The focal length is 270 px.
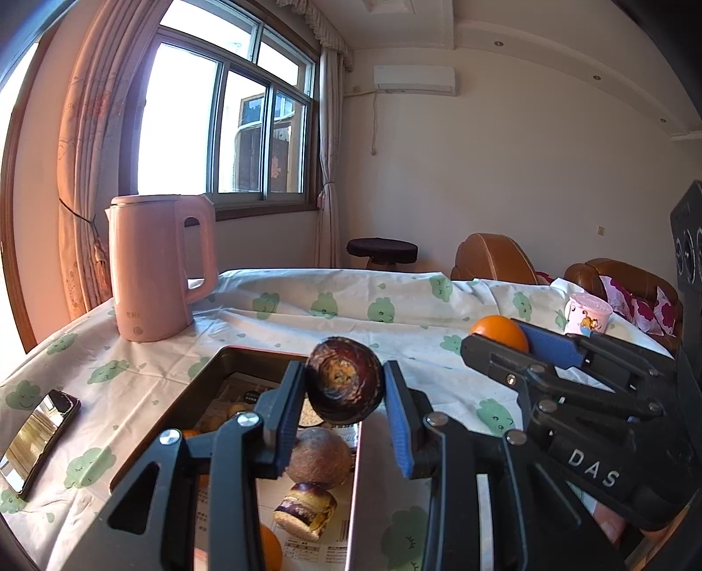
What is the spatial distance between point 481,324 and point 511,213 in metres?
2.575

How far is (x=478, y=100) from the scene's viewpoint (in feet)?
5.825

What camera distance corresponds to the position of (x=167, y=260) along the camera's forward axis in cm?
32.6

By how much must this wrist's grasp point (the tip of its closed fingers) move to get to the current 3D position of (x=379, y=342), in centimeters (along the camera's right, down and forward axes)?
(5.1, 2.4, 24.0)

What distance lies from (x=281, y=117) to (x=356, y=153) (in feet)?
2.876

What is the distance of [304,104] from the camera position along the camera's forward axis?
1.881m

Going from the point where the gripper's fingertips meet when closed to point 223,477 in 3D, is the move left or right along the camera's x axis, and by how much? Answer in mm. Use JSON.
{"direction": "left", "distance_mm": 30}

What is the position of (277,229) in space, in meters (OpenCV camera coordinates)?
(-0.468, -0.510, 1.830)

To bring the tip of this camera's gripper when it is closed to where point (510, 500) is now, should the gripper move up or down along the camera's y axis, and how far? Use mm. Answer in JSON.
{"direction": "down", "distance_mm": 17}

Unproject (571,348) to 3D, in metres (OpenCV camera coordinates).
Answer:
(0.126, 0.027, 0.106)

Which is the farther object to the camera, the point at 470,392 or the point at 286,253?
the point at 286,253

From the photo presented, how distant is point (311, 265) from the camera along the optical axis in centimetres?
239.5

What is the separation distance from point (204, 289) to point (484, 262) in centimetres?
142.0

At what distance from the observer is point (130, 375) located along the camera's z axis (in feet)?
0.807

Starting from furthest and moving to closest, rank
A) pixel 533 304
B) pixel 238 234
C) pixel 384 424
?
pixel 238 234 → pixel 533 304 → pixel 384 424

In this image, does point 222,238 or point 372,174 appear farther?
point 372,174

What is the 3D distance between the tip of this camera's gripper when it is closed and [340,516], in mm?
111

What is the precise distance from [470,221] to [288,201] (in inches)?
64.28

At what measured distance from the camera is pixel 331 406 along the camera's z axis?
0.358 feet

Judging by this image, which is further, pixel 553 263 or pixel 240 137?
pixel 553 263

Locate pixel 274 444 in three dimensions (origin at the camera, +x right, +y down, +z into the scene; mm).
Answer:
(-20, 43, 70)

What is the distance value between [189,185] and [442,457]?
152.8 centimetres

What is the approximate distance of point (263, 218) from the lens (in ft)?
5.486

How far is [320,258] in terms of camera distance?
8.030 ft

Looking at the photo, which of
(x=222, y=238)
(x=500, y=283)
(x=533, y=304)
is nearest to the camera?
(x=533, y=304)

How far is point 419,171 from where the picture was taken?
87.95 inches

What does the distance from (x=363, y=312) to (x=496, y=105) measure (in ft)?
8.826
